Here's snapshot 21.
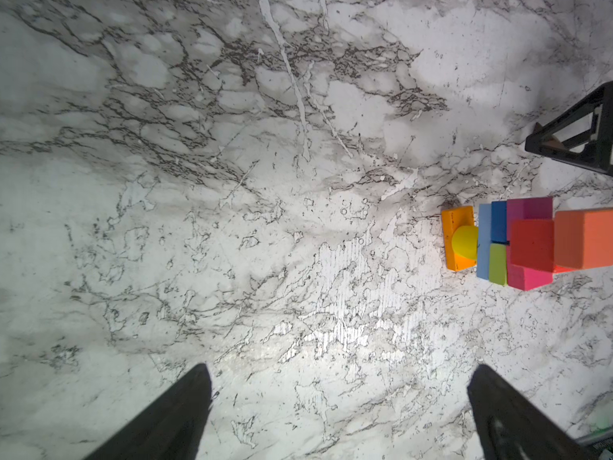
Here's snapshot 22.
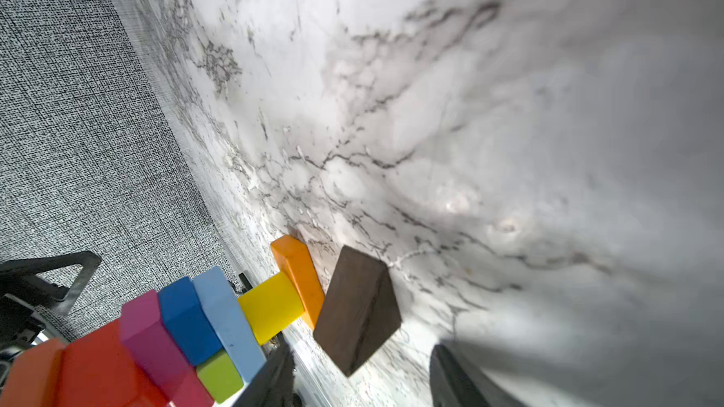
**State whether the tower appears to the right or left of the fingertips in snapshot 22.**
left

